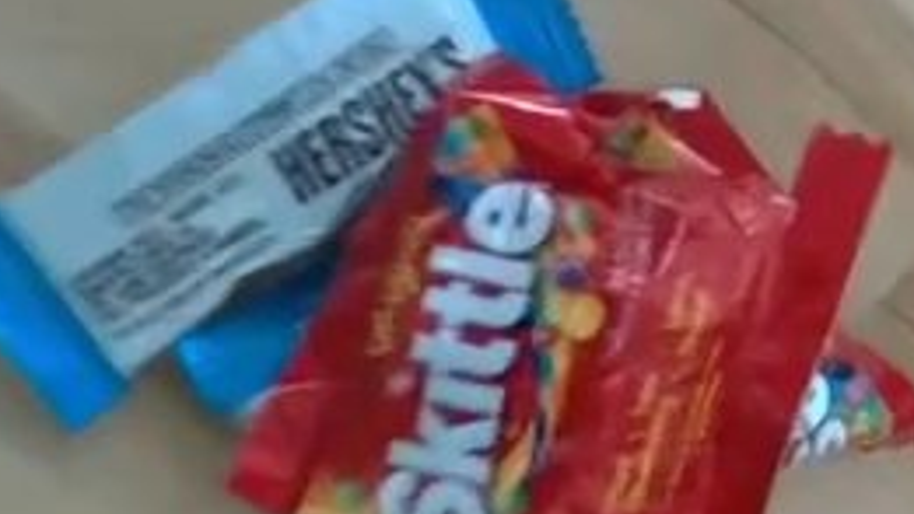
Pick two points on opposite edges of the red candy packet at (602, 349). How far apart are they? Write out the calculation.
True size ≈ 6.4 cm
Edge pixels: (345, 255), (792, 419)
Apparent size = √((792 − 345)² + (419 − 255)²) = 476 px
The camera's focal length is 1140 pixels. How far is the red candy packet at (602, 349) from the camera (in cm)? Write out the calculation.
Depth = focal length × true size ÷ apparent size = 1140 × 6.4 ÷ 476 = 15.3 cm
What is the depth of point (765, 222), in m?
0.152
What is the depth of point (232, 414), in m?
0.164
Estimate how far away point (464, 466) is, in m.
0.149
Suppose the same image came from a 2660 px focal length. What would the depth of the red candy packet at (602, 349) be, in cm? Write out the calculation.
Depth = focal length × true size ÷ apparent size = 2660 × 6.4 ÷ 476 = 35.8 cm
